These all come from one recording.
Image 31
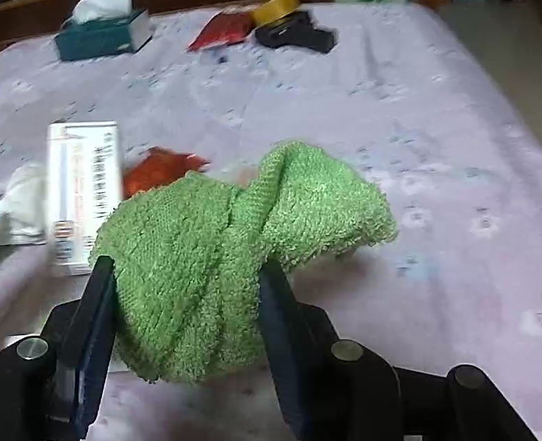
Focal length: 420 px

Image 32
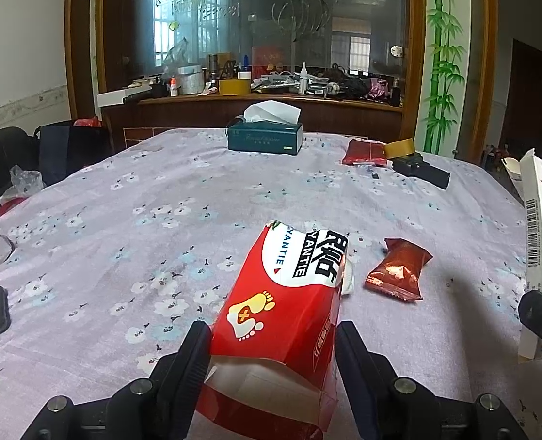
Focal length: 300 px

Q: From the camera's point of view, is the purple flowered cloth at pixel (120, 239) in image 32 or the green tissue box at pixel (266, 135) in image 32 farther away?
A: green tissue box
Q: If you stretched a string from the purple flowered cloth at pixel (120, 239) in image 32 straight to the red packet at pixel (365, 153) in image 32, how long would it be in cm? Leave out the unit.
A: 48.0
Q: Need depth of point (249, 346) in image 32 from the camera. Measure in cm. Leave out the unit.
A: 9.6
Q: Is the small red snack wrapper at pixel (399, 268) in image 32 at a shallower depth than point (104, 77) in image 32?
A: yes
